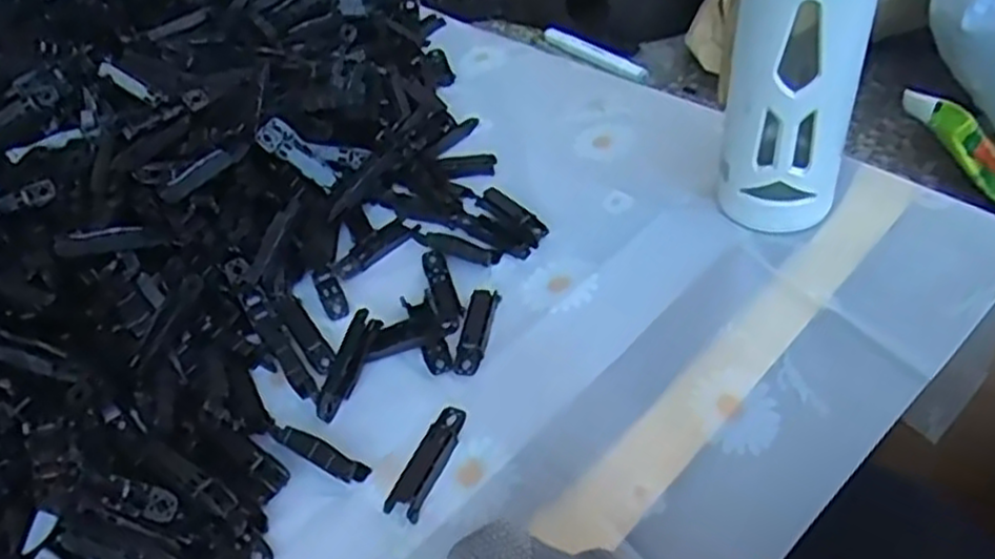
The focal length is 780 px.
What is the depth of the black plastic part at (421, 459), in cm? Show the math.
Endpoints: (462, 410), (406, 517)
Real size ≈ 6.2 cm
Size in pixels = √((462 − 406)² + (517 − 410)²) = 121 px
Distance from the camera = focal length × real size ÷ size in pixels = 780 × 6.2 ÷ 121 = 40.0 cm
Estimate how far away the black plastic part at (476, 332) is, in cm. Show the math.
Endpoints: (488, 290), (463, 375)
Real size ≈ 5.2 cm
Size in pixels = √((488 − 463)² + (375 − 290)²) = 89 px
Distance from the camera = focal length × real size ÷ size in pixels = 780 × 5.2 ÷ 89 = 45.6 cm
